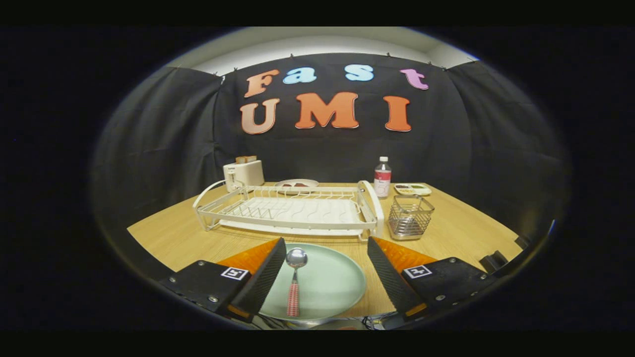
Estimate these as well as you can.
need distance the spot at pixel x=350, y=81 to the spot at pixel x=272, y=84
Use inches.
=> Estimated: 18.8 inches.
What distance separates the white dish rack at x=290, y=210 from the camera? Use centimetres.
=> 47.1 centimetres, roughly.
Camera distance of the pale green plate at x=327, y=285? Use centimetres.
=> About 18.8 centimetres from the camera.
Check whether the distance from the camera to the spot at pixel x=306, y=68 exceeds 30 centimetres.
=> yes
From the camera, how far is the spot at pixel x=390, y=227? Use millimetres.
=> I'd say 337 millimetres.
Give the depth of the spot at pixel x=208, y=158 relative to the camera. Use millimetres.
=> Close to 919 millimetres.
